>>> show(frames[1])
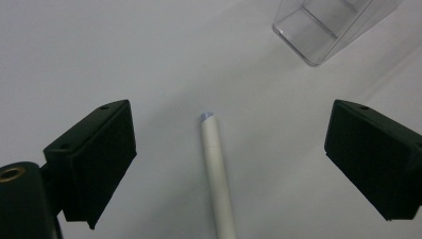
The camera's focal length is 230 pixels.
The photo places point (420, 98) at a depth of 0.200 m.
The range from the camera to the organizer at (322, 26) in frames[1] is 0.217 m.
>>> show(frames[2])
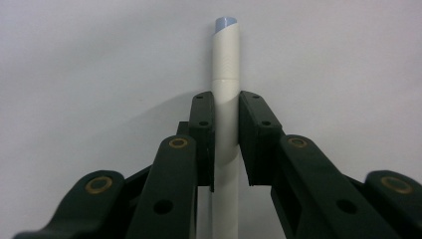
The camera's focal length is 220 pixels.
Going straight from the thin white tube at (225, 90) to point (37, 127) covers 0.098 m.
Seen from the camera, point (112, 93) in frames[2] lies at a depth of 0.111 m.
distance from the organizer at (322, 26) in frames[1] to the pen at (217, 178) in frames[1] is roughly 0.174 m
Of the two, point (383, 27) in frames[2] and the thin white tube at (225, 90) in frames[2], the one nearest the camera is the thin white tube at (225, 90) in frames[2].
